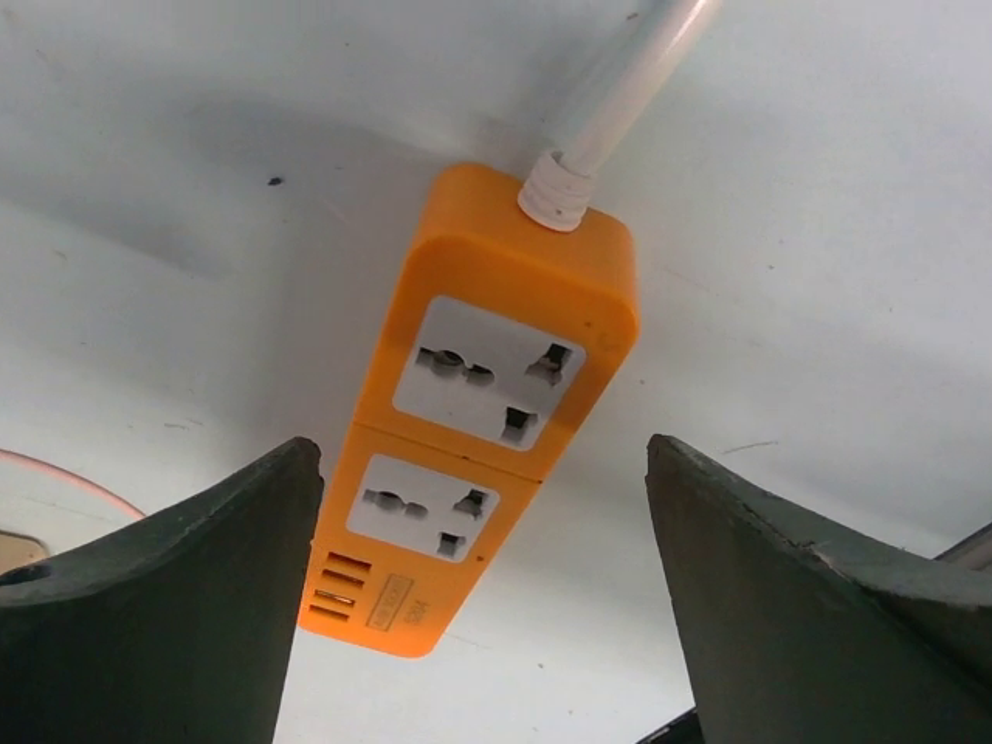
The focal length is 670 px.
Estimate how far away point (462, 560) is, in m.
0.184
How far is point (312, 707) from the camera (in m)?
0.332
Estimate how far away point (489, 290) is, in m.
0.128
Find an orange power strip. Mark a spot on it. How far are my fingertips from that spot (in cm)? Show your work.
Where the fingertips would meet: pixel (483, 451), depth ≈ 14.9 cm
Orange power strip: pixel (510, 324), depth ≈ 13.2 cm
Forward = object depth - fingertip depth = 13.2 - 14.9 = -1.7 cm
Right of the fingertips ≈ 0.5 cm
Down from the fingertips ≈ -2.7 cm
Total distance = √(forward² + right² + down²) = √((-1.7)² + 0.5² + (-2.7)²) = 3.2 cm
